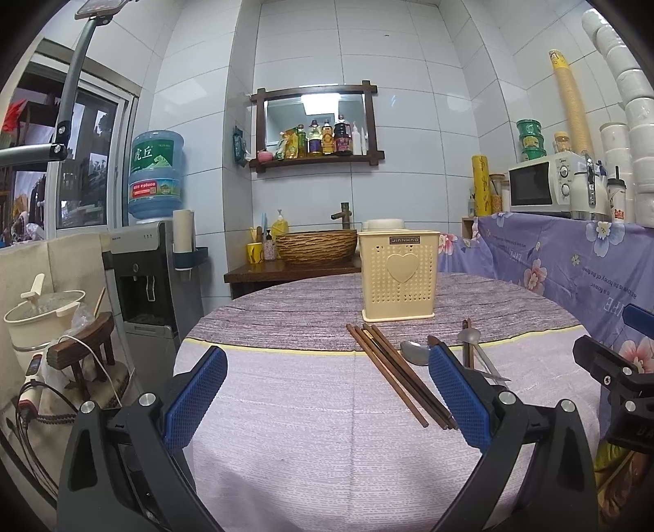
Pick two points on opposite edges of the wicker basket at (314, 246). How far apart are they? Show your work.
Actual size ≈ 12.9 cm
Edges: (316, 231), (318, 262)
Size in the image = sqrt((318 - 316)^2 + (262 - 231)^2) = 31 px
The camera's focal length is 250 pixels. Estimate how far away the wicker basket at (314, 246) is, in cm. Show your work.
Distance = focal length * actual size / size in the image = 250 * 12.9 / 31 = 104.0 cm
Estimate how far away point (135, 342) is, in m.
0.838
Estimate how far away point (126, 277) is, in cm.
80.4
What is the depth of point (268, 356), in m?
0.329
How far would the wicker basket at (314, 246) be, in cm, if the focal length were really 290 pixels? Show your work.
Distance = focal length * actual size / size in the image = 290 * 12.9 / 31 = 120.7 cm
